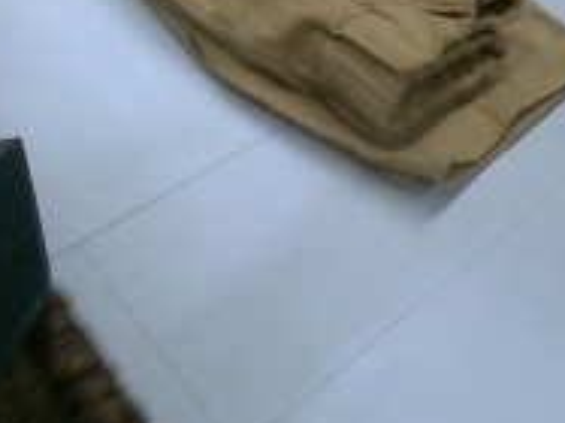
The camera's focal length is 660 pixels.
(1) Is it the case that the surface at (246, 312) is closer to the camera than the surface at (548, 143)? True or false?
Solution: True
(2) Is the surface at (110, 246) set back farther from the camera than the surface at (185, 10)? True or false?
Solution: False
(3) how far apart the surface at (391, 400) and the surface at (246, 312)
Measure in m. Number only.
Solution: 0.056
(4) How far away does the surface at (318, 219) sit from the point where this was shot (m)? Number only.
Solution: 0.248
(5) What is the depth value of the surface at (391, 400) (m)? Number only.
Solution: 0.212
